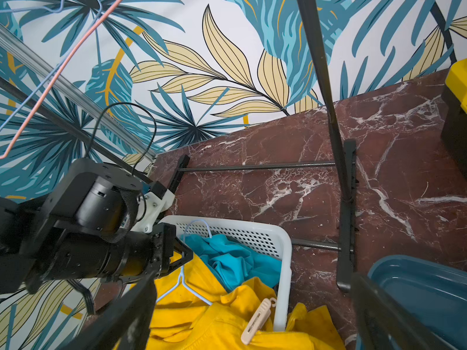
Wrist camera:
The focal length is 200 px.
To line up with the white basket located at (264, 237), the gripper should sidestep right.
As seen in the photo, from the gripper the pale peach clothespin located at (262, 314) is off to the right.
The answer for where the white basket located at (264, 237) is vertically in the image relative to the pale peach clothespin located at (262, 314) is up.
